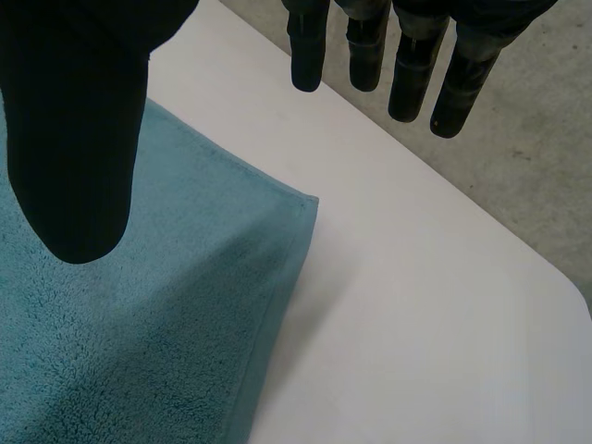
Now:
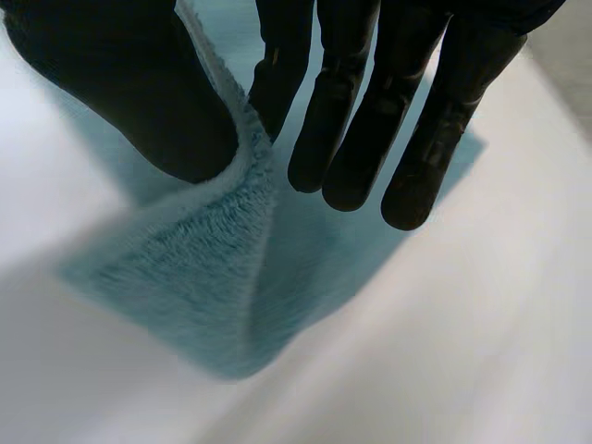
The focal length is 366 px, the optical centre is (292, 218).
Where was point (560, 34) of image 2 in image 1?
[449, 150]
